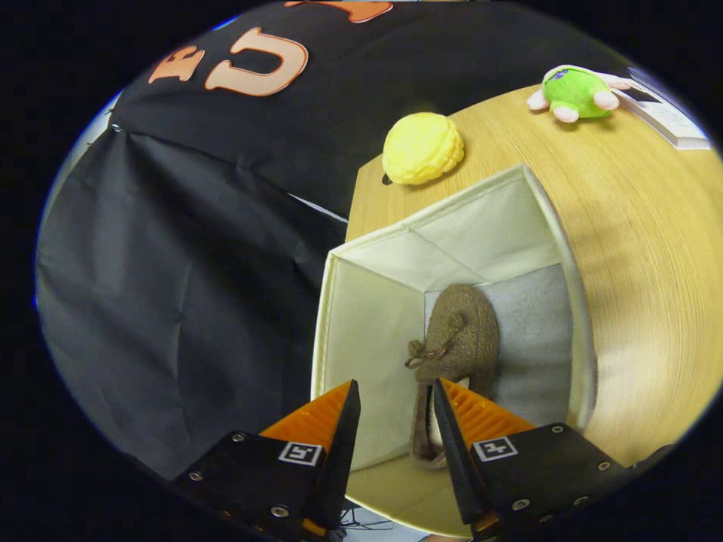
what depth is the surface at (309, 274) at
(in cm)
97 centimeters
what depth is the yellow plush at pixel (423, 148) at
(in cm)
36 centimeters
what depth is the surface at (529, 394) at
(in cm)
19 centimeters
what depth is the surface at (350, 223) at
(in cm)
64 centimeters
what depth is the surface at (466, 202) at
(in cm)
15 centimeters
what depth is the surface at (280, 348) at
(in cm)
80 centimeters
